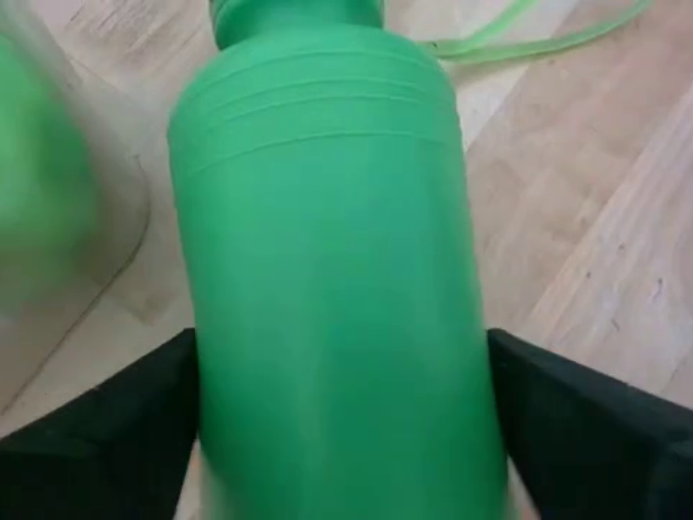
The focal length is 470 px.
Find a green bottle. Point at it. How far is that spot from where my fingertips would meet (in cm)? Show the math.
Where the fingertips would meet: pixel (346, 347), depth ≈ 11.0 cm
Green bottle: pixel (351, 423), depth ≈ 7.5 cm
Ahead = object depth − fingertip depth = 7.5 − 11.0 = -3.5 cm
Right of the fingertips ≈ -0.2 cm
Down from the fingertips ≈ 0.6 cm
Total distance = √(ahead² + right² + down²) = √((-3.5)² + (-0.2)² + 0.6²) = 3.6 cm
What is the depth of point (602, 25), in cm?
15.3
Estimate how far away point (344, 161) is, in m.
0.077
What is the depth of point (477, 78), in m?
0.153
